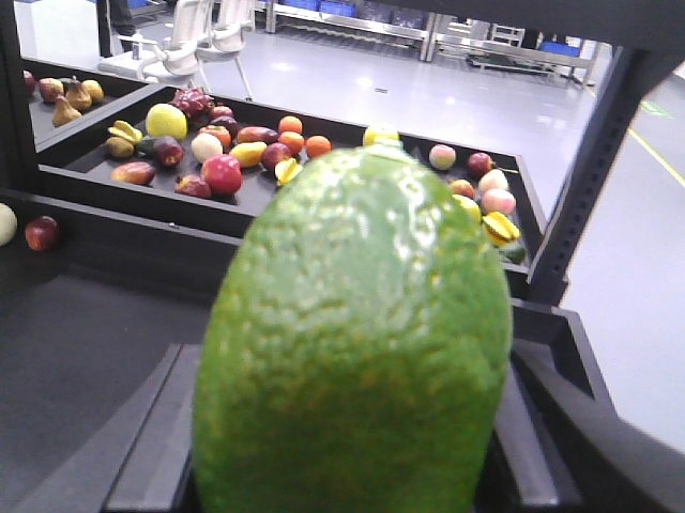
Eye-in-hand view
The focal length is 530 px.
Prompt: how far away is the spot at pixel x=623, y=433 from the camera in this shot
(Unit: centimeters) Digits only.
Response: 7.9

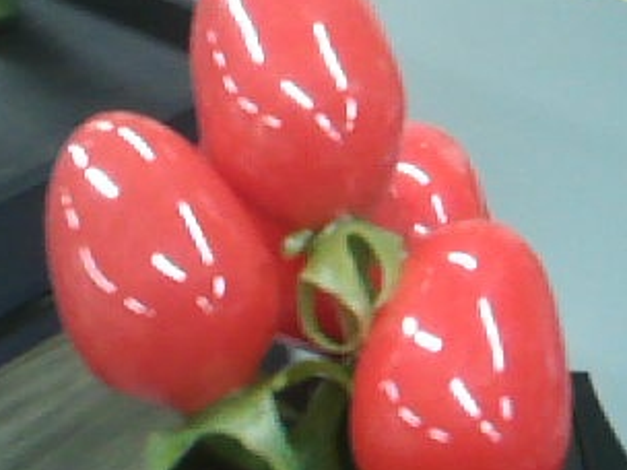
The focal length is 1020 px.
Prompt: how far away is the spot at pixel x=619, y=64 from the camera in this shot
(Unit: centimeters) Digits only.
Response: 256.0

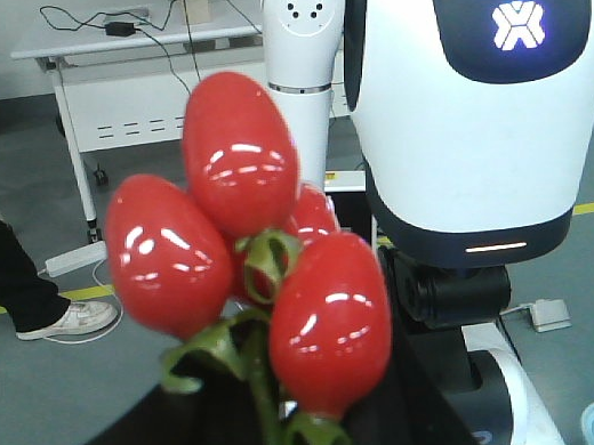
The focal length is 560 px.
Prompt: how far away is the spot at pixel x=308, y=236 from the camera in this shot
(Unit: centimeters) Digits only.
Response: 10.3

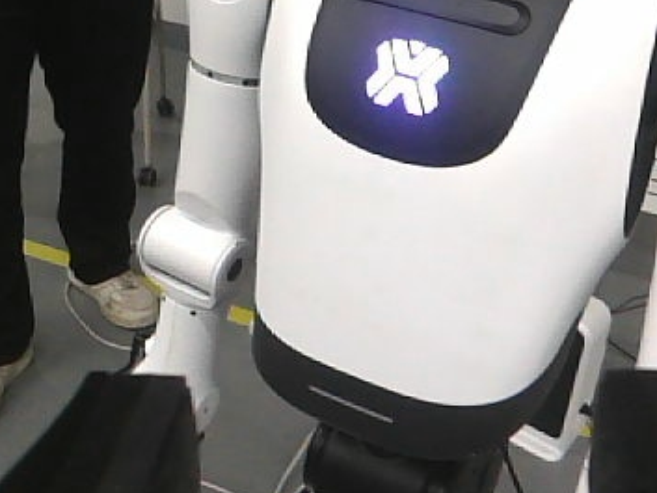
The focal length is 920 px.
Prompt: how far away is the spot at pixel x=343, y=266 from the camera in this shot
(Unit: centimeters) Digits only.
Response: 69.3

